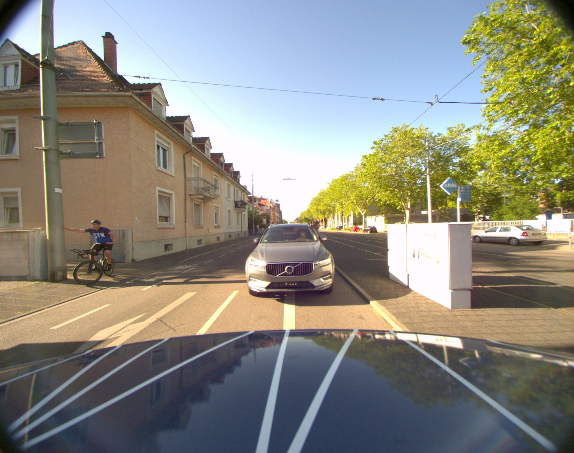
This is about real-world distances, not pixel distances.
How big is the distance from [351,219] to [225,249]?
60671 mm

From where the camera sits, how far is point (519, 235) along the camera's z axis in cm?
1349

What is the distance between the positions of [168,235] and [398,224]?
36274mm

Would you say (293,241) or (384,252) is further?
(384,252)

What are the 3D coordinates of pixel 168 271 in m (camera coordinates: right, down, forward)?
(-5.06, 1.79, 8.51)

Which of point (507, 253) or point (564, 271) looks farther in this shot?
point (507, 253)

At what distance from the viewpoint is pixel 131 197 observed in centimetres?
934

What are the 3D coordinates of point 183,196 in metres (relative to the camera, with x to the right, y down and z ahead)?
(-7.19, -2.19, 13.89)

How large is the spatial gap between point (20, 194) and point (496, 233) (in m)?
28.4

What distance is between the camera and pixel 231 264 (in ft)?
31.1

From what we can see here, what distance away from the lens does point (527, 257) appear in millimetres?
8569

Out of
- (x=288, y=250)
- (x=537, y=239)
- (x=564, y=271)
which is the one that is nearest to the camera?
(x=288, y=250)

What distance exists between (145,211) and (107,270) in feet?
14.5

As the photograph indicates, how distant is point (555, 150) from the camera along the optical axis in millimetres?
13701

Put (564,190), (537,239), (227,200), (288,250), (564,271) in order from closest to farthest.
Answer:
(288,250) < (564,271) < (537,239) < (227,200) < (564,190)

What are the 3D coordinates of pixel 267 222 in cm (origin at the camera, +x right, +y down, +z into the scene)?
(-711, -207, 7072)

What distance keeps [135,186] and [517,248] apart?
22.5m

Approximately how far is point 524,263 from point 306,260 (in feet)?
29.1

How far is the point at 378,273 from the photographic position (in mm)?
6324

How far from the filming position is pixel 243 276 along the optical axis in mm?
4089

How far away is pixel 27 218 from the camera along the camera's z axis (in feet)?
30.4

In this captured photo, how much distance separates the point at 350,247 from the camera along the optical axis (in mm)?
13729

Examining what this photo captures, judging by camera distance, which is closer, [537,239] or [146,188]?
[146,188]
